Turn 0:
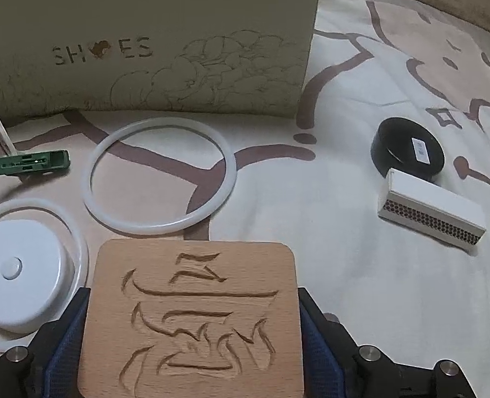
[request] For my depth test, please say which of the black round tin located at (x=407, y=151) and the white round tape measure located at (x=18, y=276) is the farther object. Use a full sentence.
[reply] Of the pair the black round tin located at (x=407, y=151) and the white round tape measure located at (x=18, y=276), the one farther out is the black round tin.
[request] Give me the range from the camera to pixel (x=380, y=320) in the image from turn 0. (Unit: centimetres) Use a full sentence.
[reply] The distance from the camera to pixel (x=380, y=320) in the image from turn 0 comes out to 11.4 centimeters.
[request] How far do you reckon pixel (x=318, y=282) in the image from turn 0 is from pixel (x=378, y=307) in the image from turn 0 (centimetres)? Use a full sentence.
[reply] Pixel (x=318, y=282) in the image from turn 0 and pixel (x=378, y=307) in the image from turn 0 sit about 3.1 centimeters from each other.
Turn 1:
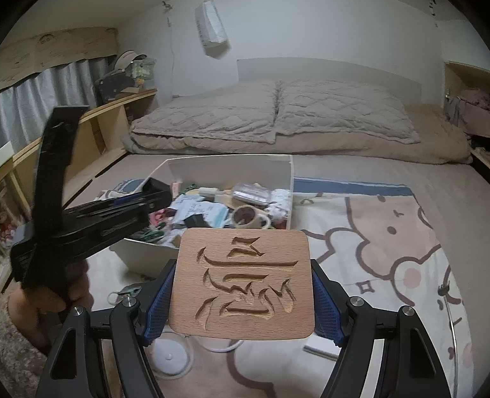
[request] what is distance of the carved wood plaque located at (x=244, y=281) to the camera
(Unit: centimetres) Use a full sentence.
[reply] Along the camera's viewing axis, the carved wood plaque located at (x=244, y=281) is 9.2 centimeters out.
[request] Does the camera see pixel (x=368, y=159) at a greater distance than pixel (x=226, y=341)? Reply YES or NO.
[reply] YES
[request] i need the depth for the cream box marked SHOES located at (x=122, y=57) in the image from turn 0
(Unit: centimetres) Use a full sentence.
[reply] From the lens, the cream box marked SHOES located at (x=122, y=57) in the image from turn 0 is about 14.9 centimeters away.
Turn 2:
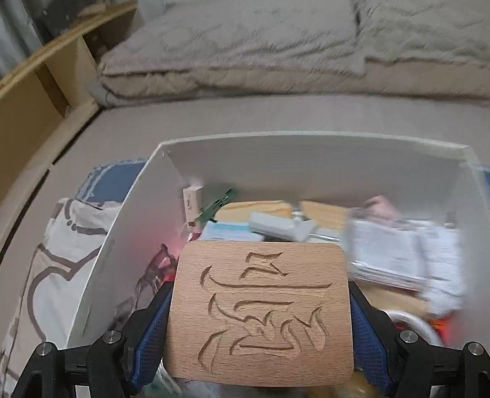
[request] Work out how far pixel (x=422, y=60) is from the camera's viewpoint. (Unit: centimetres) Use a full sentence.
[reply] From the viewpoint of this photo, pixel (x=422, y=60) is 38.9 centimeters away.
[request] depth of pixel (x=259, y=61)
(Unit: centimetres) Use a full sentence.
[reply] The scene depth at pixel (x=259, y=61) is 50.3 centimeters.
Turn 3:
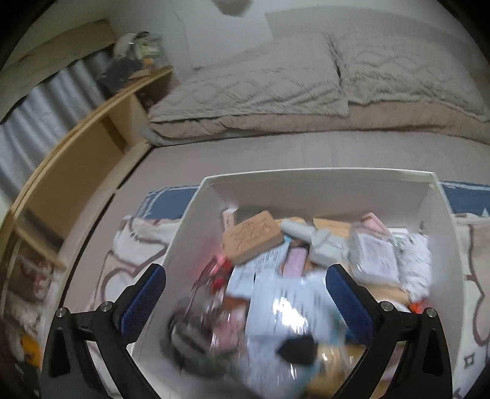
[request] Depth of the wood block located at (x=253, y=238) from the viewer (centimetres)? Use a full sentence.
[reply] From the lens, the wood block located at (x=253, y=238) is about 23.1 centimeters away.
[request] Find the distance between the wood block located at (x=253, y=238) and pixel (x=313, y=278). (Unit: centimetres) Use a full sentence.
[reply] distance from the wood block located at (x=253, y=238) to pixel (x=313, y=278) is roughly 9.1 centimeters
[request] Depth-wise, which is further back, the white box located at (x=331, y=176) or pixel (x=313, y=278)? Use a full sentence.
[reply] Between the white box located at (x=331, y=176) and pixel (x=313, y=278), the object deeper in the scene is the white box located at (x=331, y=176).
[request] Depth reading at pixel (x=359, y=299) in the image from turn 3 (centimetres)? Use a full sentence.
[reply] The camera is separated from pixel (x=359, y=299) in the image from turn 3 by 6.5 centimeters.
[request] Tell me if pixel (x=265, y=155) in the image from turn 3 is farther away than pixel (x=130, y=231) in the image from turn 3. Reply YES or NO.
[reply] YES
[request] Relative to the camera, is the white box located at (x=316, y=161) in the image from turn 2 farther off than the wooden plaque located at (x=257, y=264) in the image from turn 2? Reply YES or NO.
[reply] YES
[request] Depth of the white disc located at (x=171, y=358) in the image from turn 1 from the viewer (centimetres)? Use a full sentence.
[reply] The white disc located at (x=171, y=358) in the image from turn 1 sits 17.8 centimeters from the camera.
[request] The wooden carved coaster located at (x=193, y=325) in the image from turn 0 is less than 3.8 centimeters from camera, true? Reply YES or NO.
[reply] NO
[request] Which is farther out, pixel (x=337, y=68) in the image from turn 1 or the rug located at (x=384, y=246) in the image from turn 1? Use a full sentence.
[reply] For pixel (x=337, y=68) in the image from turn 1 versus the rug located at (x=384, y=246) in the image from turn 1, the deeper object is pixel (x=337, y=68) in the image from turn 1.
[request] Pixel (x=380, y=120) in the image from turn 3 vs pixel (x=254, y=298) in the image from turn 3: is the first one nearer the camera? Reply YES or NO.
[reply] NO
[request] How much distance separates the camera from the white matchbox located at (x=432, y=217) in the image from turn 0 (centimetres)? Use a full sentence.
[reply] In camera coordinates, the white matchbox located at (x=432, y=217) in the image from turn 0 has a depth of 13.6 centimeters.
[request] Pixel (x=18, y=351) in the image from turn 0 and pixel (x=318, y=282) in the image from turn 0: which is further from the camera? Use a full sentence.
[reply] Depth comparison of pixel (x=18, y=351) in the image from turn 0 and pixel (x=318, y=282) in the image from turn 0: the farther is pixel (x=318, y=282) in the image from turn 0.
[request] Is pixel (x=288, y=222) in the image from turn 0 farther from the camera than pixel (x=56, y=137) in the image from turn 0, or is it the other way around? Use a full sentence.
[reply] Depth comparison of pixel (x=288, y=222) in the image from turn 0 and pixel (x=56, y=137) in the image from turn 0: the farther is pixel (x=56, y=137) in the image from turn 0.
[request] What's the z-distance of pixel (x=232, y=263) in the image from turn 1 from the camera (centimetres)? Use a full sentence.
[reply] Pixel (x=232, y=263) in the image from turn 1 appears at a camera distance of 9.8 centimeters.
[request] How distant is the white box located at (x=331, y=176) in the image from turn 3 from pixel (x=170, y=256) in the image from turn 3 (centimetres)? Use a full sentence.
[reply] The direct distance between pixel (x=170, y=256) in the image from turn 3 and the white box located at (x=331, y=176) in the image from turn 3 works out to 20.6 centimeters.
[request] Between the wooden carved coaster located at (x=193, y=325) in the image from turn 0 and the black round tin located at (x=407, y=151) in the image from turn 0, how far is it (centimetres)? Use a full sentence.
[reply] Measured in 3D, the distance from the black round tin located at (x=407, y=151) in the image from turn 0 to the wooden carved coaster located at (x=193, y=325) in the image from turn 0 is 15.0 centimeters.
